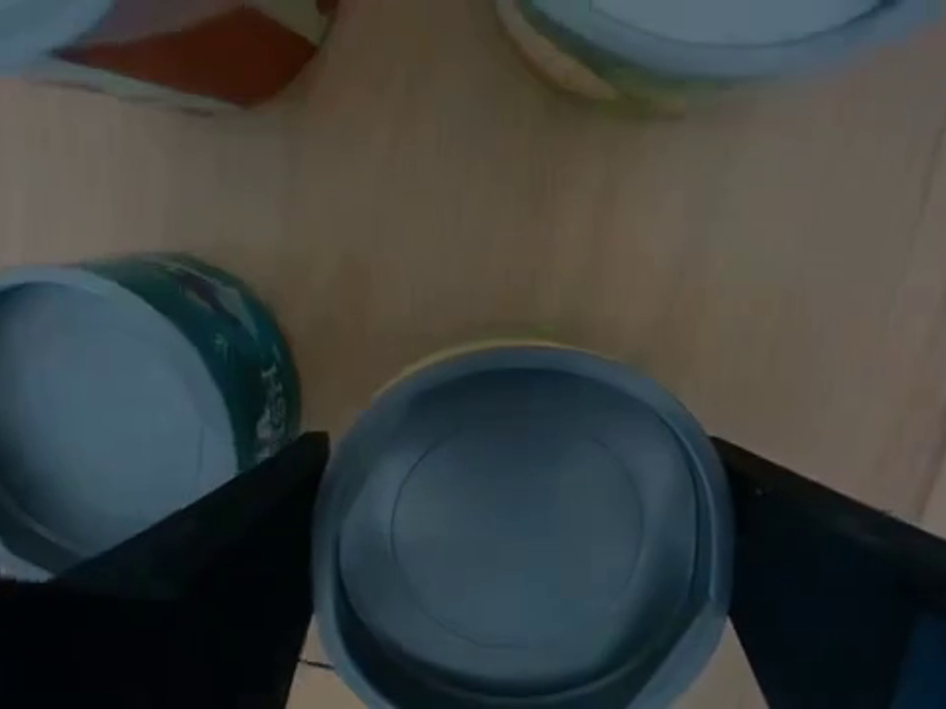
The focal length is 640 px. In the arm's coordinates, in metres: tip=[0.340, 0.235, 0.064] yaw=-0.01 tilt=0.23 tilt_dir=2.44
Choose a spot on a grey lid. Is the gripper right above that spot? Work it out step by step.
Grey lid: at (513, 522)
Where the gripper would land: (528, 471)
Error right in the picture ~ -0.002 m
Error up in the picture ~ -0.006 m
Picture right, in the arm's axes = (cos(yaw), sin(yaw)) = (cos(-0.01), sin(-0.01)) = (1.000, -0.010)
Picture up, in the arm's axes = (-sin(yaw), cos(yaw)) = (0.010, 1.000)
Move = error right * picture right + error up * picture up = -0.002 * (1.000, -0.010) + (-0.006) * (0.010, 1.000) = (-0.002, -0.006) m
Target = tip + move = (0.340, 0.235) + (-0.002, -0.006) = (0.338, 0.229) m
Length of the move = sqrt((-0.002)**2 + (-0.006)**2) = 0.006 m
Lined up (within 0.02 m)? 0.006 < 0.02, so yes
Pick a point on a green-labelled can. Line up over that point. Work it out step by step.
Green-labelled can: at (93, 426)
Where the gripper would land: (528, 471)
Error right in the picture ~ -0.081 m
Error up in the picture ~ 0.005 m
Picture right, in the arm's axes = (cos(yaw), sin(yaw)) = (cos(-0.01), sin(-0.01)) = (1.000, -0.010)
Picture up, in the arm's axes = (-sin(yaw), cos(yaw)) = (0.010, 1.000)
Move = error right * picture right + error up * picture up = -0.081 * (1.000, -0.010) + 0.005 * (0.010, 1.000) = (-0.081, 0.006) m
Target = tip + move = (0.340, 0.235) + (-0.081, 0.006) = (0.259, 0.241) m
Length of the move = sqrt((-0.081)**2 + 0.006**2) = 0.081 m
Lined up to begin with (within 0.02 m)? 0.081 >= 0.02, so no
